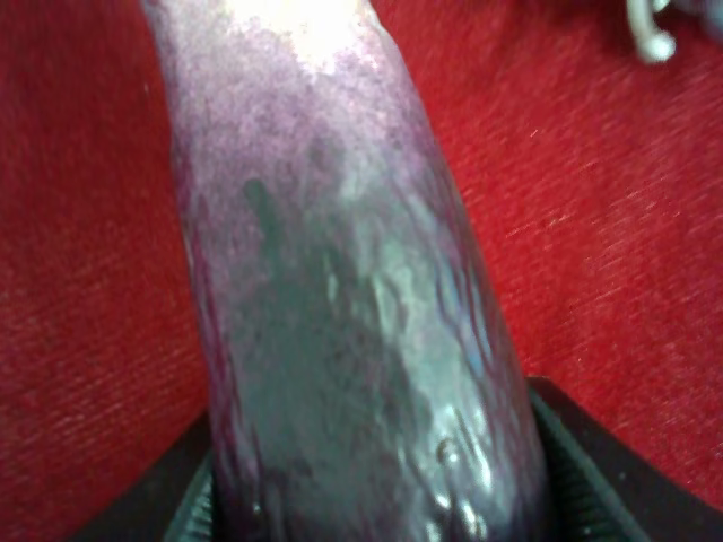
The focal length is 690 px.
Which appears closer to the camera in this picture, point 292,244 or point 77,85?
point 292,244

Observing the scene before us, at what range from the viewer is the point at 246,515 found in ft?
0.255

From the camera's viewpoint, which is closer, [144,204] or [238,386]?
[238,386]

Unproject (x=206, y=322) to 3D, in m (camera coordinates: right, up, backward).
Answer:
(-0.020, -0.006, -0.086)

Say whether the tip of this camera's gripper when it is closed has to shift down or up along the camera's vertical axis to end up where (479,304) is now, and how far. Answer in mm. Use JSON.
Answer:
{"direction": "up", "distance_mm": 24}

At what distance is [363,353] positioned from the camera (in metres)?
0.077

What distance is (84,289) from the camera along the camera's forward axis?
0.536ft

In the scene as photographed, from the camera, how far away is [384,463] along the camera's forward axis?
74 mm

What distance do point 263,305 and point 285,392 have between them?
0.010 meters

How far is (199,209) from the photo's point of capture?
0.088 metres

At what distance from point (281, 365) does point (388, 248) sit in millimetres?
18

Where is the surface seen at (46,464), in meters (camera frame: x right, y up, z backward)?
(-0.074, -0.045, -0.162)

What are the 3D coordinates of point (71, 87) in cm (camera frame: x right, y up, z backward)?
(-6.9, 4.4, -16.4)

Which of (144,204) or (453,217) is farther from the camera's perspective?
(144,204)

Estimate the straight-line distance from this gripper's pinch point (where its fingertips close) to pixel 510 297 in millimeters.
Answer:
64

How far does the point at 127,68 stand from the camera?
165 millimetres

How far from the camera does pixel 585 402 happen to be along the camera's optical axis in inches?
6.74

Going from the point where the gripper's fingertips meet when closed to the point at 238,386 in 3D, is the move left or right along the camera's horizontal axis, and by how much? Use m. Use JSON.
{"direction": "left", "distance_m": 0.018}

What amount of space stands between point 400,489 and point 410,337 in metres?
0.016

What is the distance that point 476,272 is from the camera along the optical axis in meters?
0.086

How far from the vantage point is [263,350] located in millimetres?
80

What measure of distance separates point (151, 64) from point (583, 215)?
111mm

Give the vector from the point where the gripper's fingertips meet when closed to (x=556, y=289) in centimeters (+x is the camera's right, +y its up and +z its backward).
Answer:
(4.4, 2.4, -5.2)

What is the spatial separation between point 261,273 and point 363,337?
1.5cm
